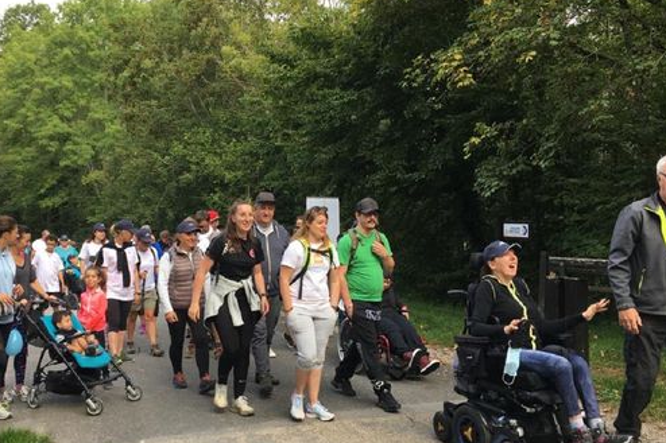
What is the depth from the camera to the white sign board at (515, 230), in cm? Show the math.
Edges: (502, 230), (529, 231)
Actual span across the line of sight ~ 30.9 cm
Span in the image = sqrt((529 - 502)**2 + (231 - 230)**2) = 27 px
Focal length ~ 680 px
Depth = focal length * actual span / span in the image = 680 * 30.9 / 27 = 778.2 cm
